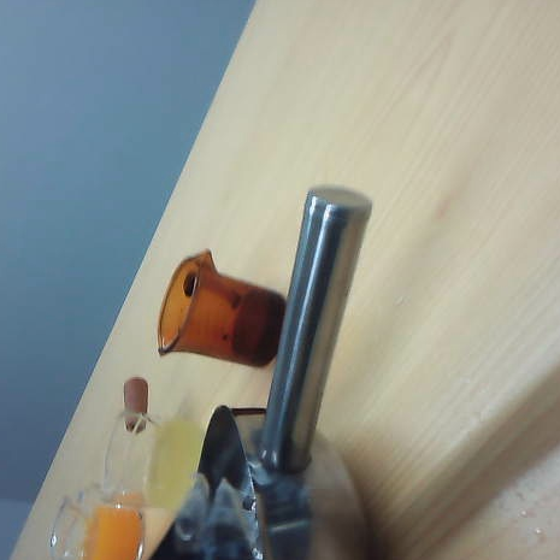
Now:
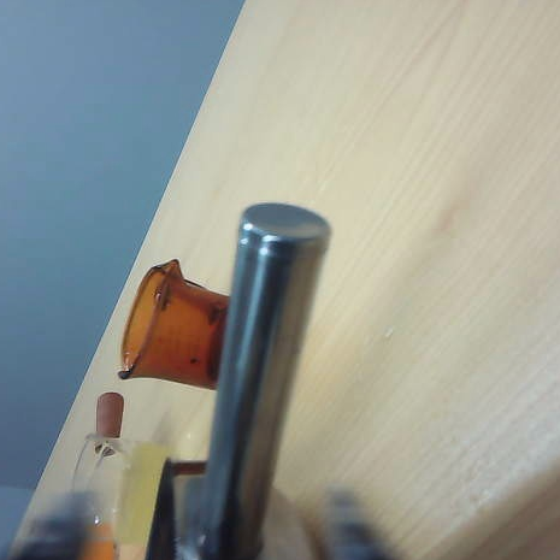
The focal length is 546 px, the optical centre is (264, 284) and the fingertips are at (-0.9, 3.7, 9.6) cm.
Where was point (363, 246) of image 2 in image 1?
[372, 233]
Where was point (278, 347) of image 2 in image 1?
[334, 289]
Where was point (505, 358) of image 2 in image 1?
[496, 306]
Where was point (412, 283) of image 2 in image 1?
[417, 259]
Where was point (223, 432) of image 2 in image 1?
[287, 361]
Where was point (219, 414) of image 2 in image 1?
[284, 347]
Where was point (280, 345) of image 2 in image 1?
[335, 287]
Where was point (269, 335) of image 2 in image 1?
[328, 280]
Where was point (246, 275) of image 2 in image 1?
[312, 237]
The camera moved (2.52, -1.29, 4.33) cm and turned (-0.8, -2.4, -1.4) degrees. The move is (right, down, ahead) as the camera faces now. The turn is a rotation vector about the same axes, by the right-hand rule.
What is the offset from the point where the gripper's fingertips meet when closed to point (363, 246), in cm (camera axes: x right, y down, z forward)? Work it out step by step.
In image 1: (372, 233)
Lens distortion: small
Without the rotation = (372, 233) rotated by (0.8, 2.4, 1.4) degrees = (397, 228)
Parallax in x = 397 - 363 = 34 px
Pixels from centre = 397 - 264 = 133 px
Depth = (focal length * move right - pixels from centre * move ahead) / parallax = (546 * 2.52 - 133 * 4.33) / 34 = (1375.92 - 575.89) / 34 = 800.03 / 34 = 23.5 cm
Right of the camera = (x - centre x) * depth / focal length = (363 - 264) * 23.5 / 546 = 4.3 cm
Down from the camera = (y - centre y) * depth / focal length = (246 - 284) * 23.5 / 546 = -1.6 cm
Offset = (right, down, depth) - fingertips = (4.3, -1.6, 23.5) - (-0.9, 3.7, 9.6) = (5.2, -5.3, 13.9) cm
Between the fingers? no
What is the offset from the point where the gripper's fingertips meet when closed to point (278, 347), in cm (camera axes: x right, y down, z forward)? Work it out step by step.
In image 1: (334, 289)
Lens distortion: small
Without the rotation = (334, 289) rotated by (0.8, 2.4, 1.4) degrees = (357, 283)
Parallax in x = 357 - 278 = 79 px
Pixels from centre = 357 - 264 = 93 px
Depth = (focal length * move right - pixels from centre * move ahead) / parallax = (546 * 2.52 - 93 * 4.33) / 79 = (1375.92 - 402.69) / 79 = 973.23 / 79 = 12.3 cm
Right of the camera = (x - centre x) * depth / focal length = (278 - 264) * 12.3 / 546 = 0.3 cm
Down from the camera = (y - centre y) * depth / focal length = (347 - 284) * 12.3 / 546 = 1.4 cm
Offset = (right, down, depth) - fingertips = (0.3, 1.4, 12.3) - (-0.9, 3.7, 9.6) = (1.2, -2.3, 2.7) cm
Between the fingers? no
